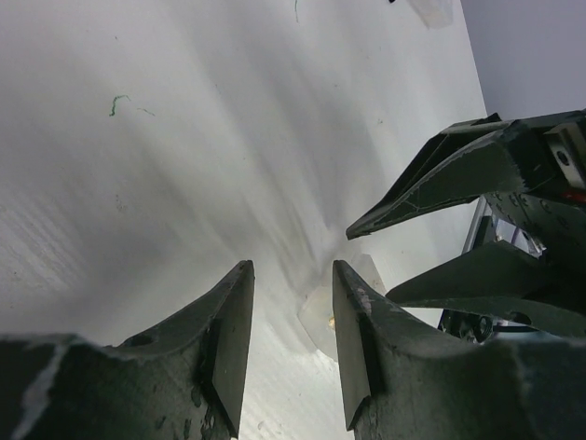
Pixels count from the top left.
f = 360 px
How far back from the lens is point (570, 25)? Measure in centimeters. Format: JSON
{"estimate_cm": 48.4}
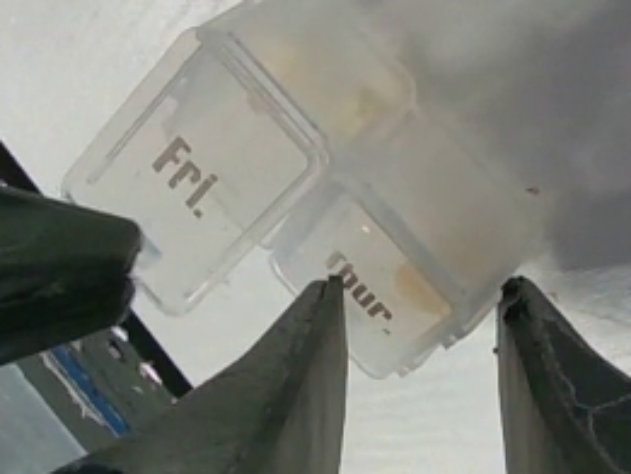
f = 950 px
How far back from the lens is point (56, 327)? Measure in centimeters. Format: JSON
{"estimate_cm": 12.8}
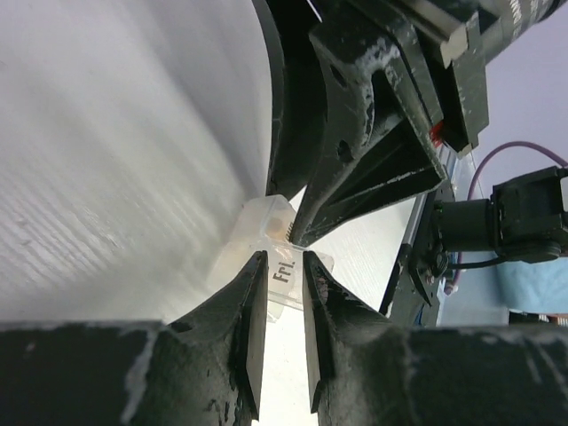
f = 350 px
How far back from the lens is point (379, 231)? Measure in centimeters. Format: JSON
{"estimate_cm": 32.3}
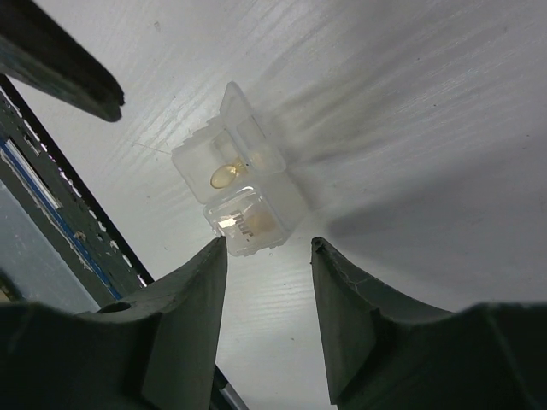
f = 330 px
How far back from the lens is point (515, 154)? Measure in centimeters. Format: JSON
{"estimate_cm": 10.0}
